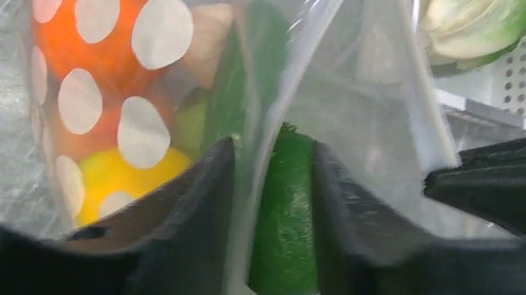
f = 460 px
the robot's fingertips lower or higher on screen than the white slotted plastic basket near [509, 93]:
lower
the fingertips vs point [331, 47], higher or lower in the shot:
lower
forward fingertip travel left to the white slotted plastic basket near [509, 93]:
0.236 m
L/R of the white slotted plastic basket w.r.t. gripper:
right
